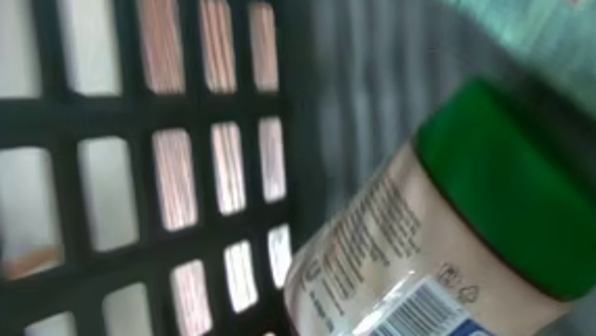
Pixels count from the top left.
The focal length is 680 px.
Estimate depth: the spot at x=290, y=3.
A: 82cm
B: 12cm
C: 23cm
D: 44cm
C
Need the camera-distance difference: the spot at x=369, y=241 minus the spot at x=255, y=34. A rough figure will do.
-4cm.
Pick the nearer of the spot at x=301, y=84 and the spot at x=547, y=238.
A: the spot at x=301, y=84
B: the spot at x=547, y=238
B
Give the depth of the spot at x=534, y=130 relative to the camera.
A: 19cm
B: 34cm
A
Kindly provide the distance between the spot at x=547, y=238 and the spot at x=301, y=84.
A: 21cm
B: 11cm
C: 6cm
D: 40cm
B
